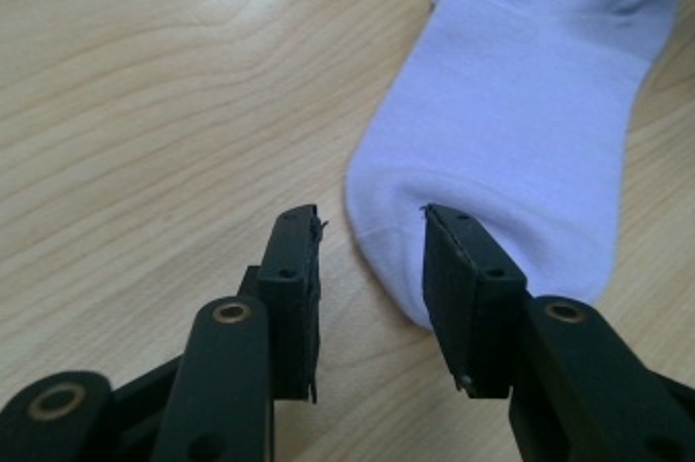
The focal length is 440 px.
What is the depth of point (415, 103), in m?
0.15
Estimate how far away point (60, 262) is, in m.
0.12
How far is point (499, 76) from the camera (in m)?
0.16
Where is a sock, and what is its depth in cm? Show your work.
Location: (493, 140)
Edge pixels: (381, 107), (621, 167)
Size in pixels = √((621 − 381)² + (167 − 107)²) = 247 px
True size ≈ 8.2 cm
Depth = focal length × true size ÷ size in pixels = 440 × 8.2 ÷ 247 = 14.6 cm
